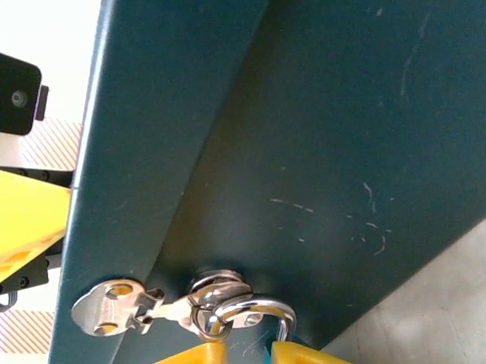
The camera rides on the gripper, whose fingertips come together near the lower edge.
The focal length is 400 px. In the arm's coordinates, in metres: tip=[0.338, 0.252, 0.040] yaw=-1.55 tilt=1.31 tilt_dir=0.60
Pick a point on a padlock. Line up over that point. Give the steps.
Padlock: pixel (262, 305)
Spot straight below the gripper: (248, 361)
Gap right in the image ≈ 0.013 m
Gap up in the image ≈ 0.010 m
Image right, in the arm's axes = (cos(yaw), sin(yaw)) = (cos(-1.55), sin(-1.55)) = (0.021, -1.000)
Image up, in the arm's axes = (-sin(yaw), cos(yaw)) = (1.000, 0.021)
Move = gap right × image right + gap up × image up = 0.013 × (0.021, -1.000) + 0.010 × (1.000, 0.021) = (0.010, -0.013) m
Target = tip + move = (0.338, 0.252) + (0.010, -0.013) = (0.348, 0.239) m
Length of the move = √(0.010² + (-0.013)²) = 0.016 m
Already lined up (within 0.02 m)? 0.016 < 0.02, so yes
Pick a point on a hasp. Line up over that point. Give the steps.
Hasp: pixel (116, 307)
Spot straight below the gripper: (248, 361)
Gap right in the image ≈ 0.007 m (measured in the arm's xy plane; from this camera angle, the point appears left of the landing spot)
Gap up in the image ≈ 0.008 m
Image right, in the arm's axes = (cos(yaw), sin(yaw)) = (cos(-1.55), sin(-1.55)) = (0.021, -1.000)
Image up, in the arm's axes = (-sin(yaw), cos(yaw)) = (1.000, 0.021)
Move = gap right × image right + gap up × image up = 0.007 × (0.021, -1.000) + 0.008 × (1.000, 0.021) = (0.008, -0.007) m
Target = tip + move = (0.338, 0.252) + (0.008, -0.007) = (0.346, 0.245) m
Length of the move = √(0.008² + (-0.007)²) = 0.011 m
Already lined up (within 0.02 m)? 0.011 < 0.02, so yes
